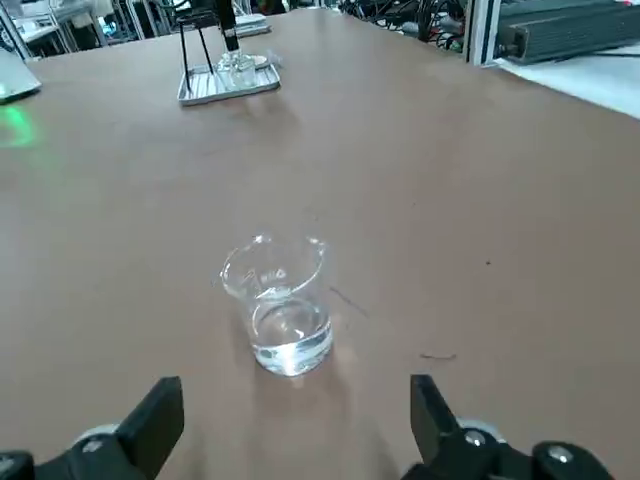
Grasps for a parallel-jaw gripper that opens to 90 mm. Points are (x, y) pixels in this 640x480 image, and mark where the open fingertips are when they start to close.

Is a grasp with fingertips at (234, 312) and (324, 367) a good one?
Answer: Yes

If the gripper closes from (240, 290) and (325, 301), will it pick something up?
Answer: Yes

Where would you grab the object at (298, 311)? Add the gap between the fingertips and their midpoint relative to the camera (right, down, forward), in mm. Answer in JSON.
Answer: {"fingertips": [[237, 378], [347, 306]], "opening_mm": 87, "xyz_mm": [-16, 64, 253]}

